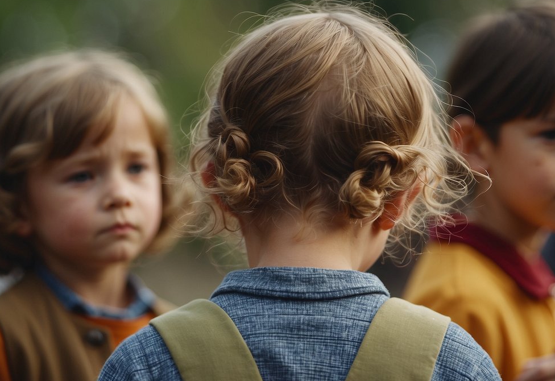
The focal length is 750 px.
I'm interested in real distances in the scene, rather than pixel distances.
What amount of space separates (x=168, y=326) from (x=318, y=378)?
347 mm

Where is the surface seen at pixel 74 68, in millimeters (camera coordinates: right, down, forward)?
(-769, -463, 2888)

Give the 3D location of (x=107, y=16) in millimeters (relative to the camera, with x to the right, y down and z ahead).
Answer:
(-2743, -2801, 12246)

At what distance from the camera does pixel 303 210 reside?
67.2 inches

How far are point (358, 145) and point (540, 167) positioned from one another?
122 cm

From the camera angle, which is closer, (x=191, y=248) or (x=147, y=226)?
(x=147, y=226)

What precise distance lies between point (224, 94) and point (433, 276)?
1.25 meters

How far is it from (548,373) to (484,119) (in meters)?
0.98

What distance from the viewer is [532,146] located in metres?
2.69

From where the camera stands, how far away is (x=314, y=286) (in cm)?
167

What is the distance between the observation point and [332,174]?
1.71m

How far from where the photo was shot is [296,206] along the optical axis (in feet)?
5.62

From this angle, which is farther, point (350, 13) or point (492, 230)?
point (492, 230)

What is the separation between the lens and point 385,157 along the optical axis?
1709mm

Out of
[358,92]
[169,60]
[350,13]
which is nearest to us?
[358,92]

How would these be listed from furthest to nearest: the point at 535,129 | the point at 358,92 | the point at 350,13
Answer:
the point at 535,129, the point at 350,13, the point at 358,92

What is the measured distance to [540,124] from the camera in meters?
2.70

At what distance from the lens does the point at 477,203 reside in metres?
2.97

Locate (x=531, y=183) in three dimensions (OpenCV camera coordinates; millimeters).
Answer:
(918, -24, 2684)

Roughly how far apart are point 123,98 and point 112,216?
456 millimetres

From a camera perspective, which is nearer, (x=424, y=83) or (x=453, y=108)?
(x=424, y=83)

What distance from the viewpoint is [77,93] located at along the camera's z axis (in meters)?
2.74

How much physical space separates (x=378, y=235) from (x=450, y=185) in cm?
51
